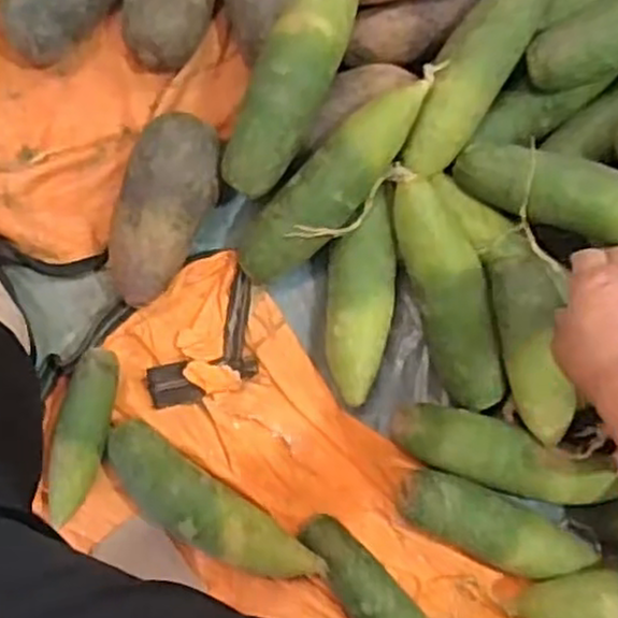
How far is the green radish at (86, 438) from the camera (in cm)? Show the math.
Endpoints: (100, 346), (58, 529)
True size ≈ 16.0 cm
Size in pixels = √((100 - 58)² + (529 - 346)²) = 188 px
Focal length ≈ 790 px
Depth = focal length × true size / size in pixels = 790 × 16.0 / 188 = 67.2 cm
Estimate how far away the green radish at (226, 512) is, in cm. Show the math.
Endpoints: (114, 425), (319, 577)
True size ≈ 22.1 cm
Size in pixels = √((319 - 114)² + (577 - 425)²) = 255 px
Depth = focal length × true size / size in pixels = 790 × 22.1 / 255 = 68.5 cm
